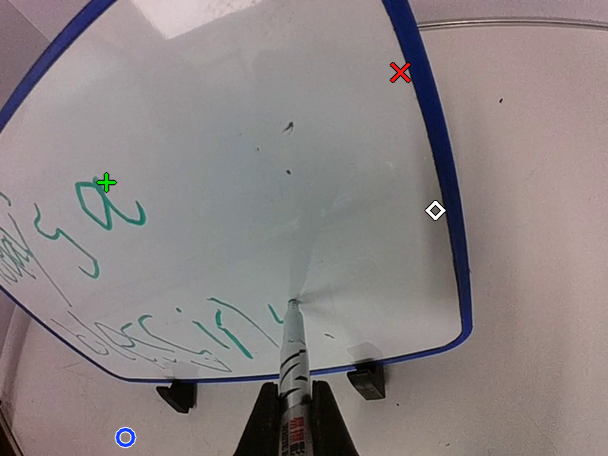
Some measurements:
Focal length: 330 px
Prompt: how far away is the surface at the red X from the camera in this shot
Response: 7.6 centimeters

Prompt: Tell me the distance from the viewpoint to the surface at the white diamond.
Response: 10.4 centimeters

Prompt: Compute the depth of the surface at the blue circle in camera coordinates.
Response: 25.0 centimeters

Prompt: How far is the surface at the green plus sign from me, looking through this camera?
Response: 10.6 centimeters

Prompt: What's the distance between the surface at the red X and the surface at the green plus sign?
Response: 10.4 centimeters

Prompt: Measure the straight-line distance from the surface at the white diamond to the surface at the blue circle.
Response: 33.9 centimeters

